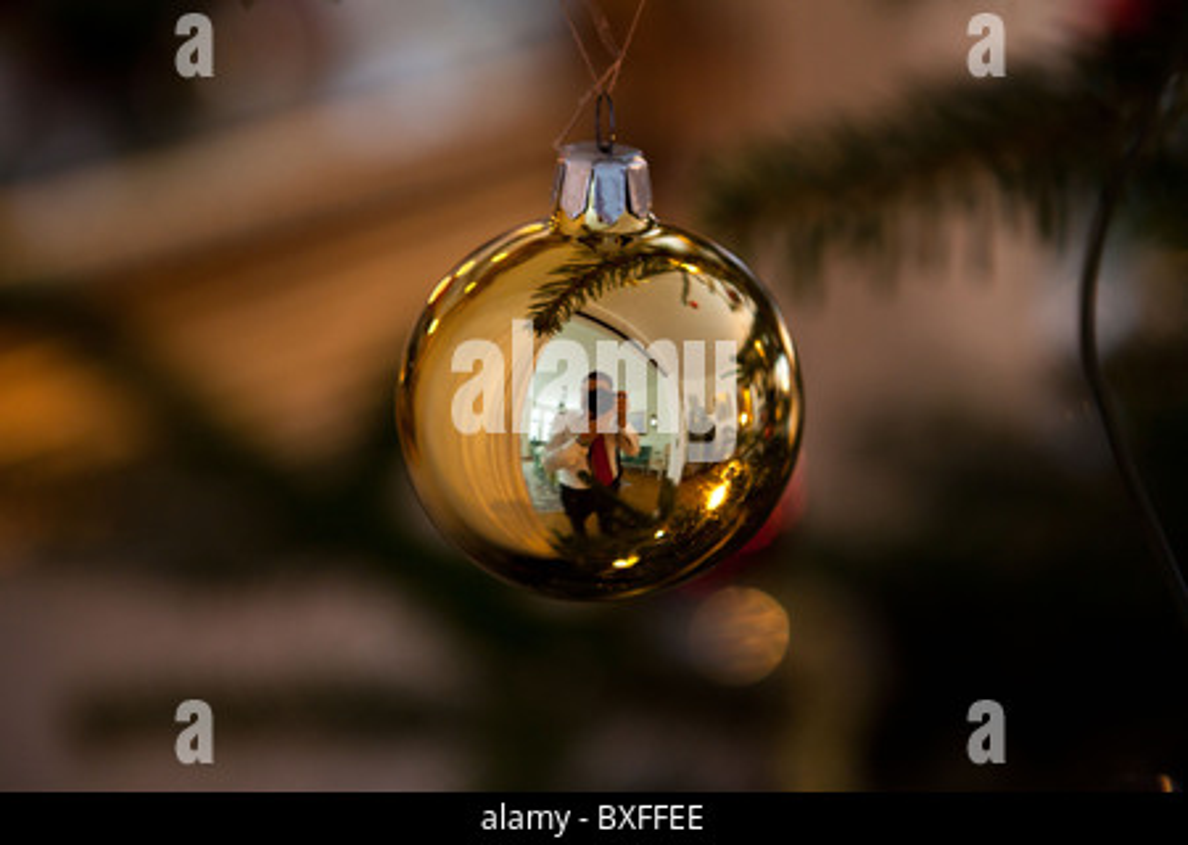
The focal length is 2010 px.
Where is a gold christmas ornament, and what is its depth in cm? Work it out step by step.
Position in the image: (597, 397)
Opposite edges: (587, 598), (613, 149)
Span in pixels = √((613 - 587)² + (598 - 149)²) = 450 px
Actual span ≈ 6.6 cm
Distance = focal length × actual span / span in pixels = 2010 × 6.6 / 450 = 29.5 cm
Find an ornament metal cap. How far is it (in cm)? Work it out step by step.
Position in the image: (603, 186)
Opposite edges: (558, 170), (650, 202)
Span in pixels = √((650 - 558)² + (202 - 170)²) = 97 px
Actual span ≈ 1.5 cm
Distance = focal length × actual span / span in pixels = 2010 × 1.5 / 97 = 31.1 cm
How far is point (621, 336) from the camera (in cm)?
28.7
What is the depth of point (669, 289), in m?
0.294
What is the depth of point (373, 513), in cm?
46.0
